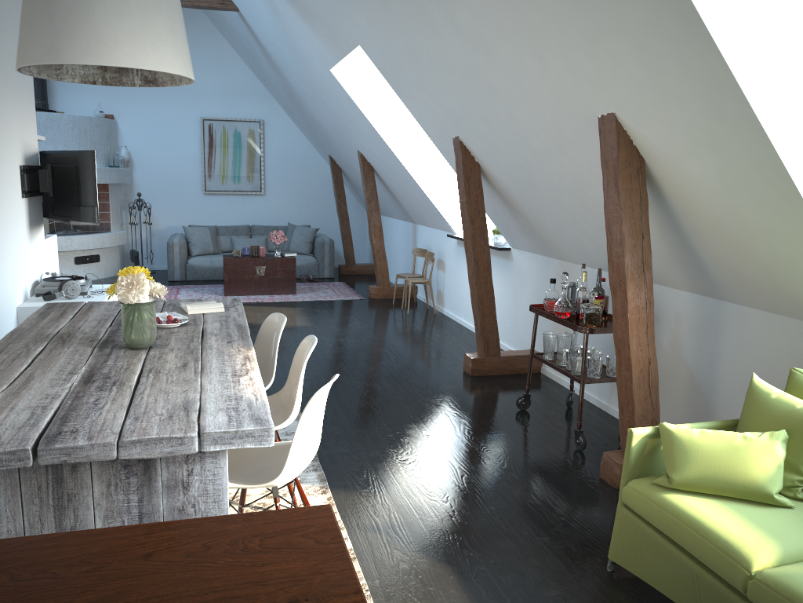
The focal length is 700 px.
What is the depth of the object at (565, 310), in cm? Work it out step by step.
Endpoints: (543, 308), (574, 306)
Real size ~ 19.9 cm
Size in pixels = sqrt((574 - 543)**2 + (308 - 306)**2) = 31 px
Depth = focal length * real size / size in pixels = 700 * 19.9 / 31 = 449.4 cm
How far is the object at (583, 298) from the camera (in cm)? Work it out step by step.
Endpoints: (585, 268), (580, 321)
Real size ~ 32.4 cm
Size in pixels = sqrt((585 - 580)**2 + (321 - 268)**2) = 53 px
Depth = focal length * real size / size in pixels = 700 * 32.4 / 53 = 427.9 cm
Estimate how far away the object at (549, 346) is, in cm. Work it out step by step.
Endpoints: (550, 331), (549, 361)
Real size ~ 19.6 cm
Size in pixels = sqrt((550 - 549)**2 + (361 - 331)**2) = 30 px
Depth = focal length * real size / size in pixels = 700 * 19.6 / 30 = 457.3 cm
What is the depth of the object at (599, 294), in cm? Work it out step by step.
Endpoints: (598, 269), (602, 326)
Real size ~ 34.9 cm
Size in pixels = sqrt((602 - 598)**2 + (326 - 269)**2) = 57 px
Depth = focal length * real size / size in pixels = 700 * 34.9 / 57 = 428.6 cm
